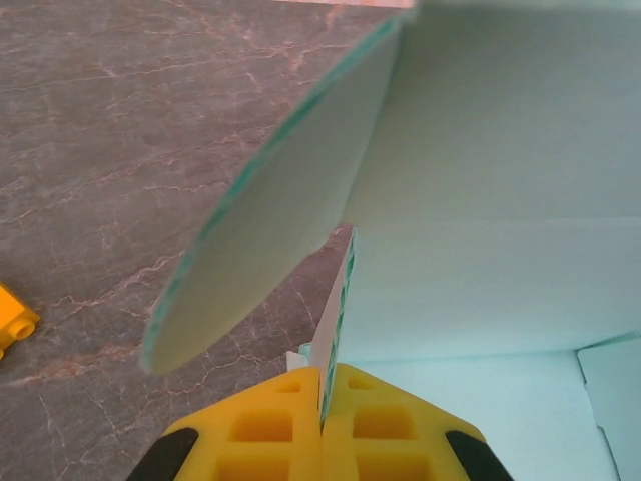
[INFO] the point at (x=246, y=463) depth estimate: 58 millimetres
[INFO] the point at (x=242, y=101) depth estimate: 285 millimetres
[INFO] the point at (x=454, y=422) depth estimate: 66 millimetres
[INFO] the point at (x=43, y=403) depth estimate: 179 millimetres
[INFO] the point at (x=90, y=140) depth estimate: 253 millimetres
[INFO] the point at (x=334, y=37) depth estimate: 333 millimetres
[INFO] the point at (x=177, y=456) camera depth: 57 millimetres
